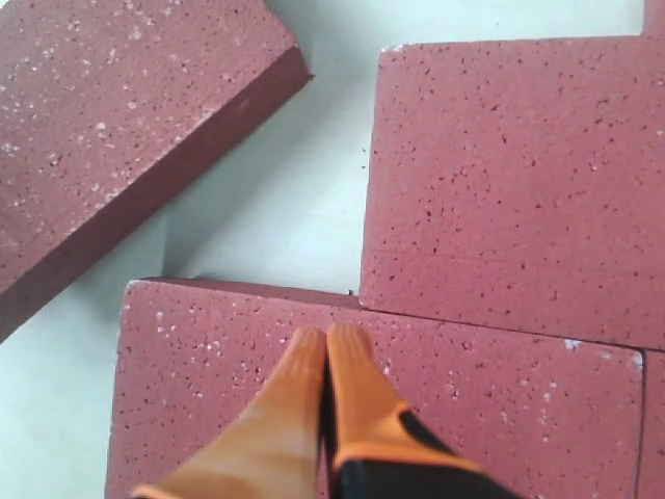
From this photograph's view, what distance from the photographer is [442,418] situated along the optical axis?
0.703 ft

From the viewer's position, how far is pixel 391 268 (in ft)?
0.729

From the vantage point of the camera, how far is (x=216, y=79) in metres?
0.238

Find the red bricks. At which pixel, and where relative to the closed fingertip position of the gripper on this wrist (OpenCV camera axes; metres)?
(520, 177), offset (0.077, -0.052, 0.088)

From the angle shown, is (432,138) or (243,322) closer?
(432,138)

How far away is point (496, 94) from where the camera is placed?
0.700ft

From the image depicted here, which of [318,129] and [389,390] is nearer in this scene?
[389,390]

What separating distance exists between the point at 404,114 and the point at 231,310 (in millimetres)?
122

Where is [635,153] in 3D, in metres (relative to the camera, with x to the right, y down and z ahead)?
(0.116, -0.028, 0.197)

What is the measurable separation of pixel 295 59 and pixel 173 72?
58 mm

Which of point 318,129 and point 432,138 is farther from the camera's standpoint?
point 318,129

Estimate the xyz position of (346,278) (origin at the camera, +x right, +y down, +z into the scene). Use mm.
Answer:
(9, 28, 283)

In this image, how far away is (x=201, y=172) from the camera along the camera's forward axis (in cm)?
29.5

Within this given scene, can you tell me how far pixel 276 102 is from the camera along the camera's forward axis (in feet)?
0.932

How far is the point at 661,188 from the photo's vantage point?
19.4cm

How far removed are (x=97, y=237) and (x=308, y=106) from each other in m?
0.134

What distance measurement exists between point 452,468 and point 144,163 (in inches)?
8.28

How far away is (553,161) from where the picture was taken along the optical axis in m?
0.205
